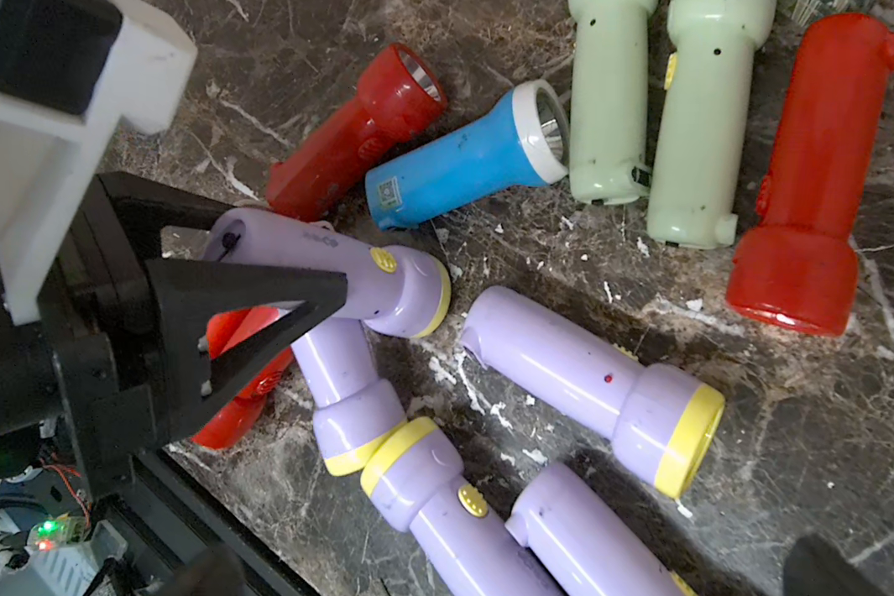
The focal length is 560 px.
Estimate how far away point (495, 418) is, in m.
0.30
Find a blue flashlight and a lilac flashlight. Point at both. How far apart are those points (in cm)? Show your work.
Blue flashlight: pixel (506, 152), depth ≈ 27.2 cm
Lilac flashlight: pixel (651, 407), depth ≈ 22.7 cm
Gap in the image plane ≈ 11.9 cm
Depth gap = 27.2 - 22.7 = 4.5 cm
Distance = √(gap in the image plane² + depth gap²) = √(11.9² + 4.5²) = 12.7 cm
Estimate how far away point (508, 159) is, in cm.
27.4
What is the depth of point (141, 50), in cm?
15.0
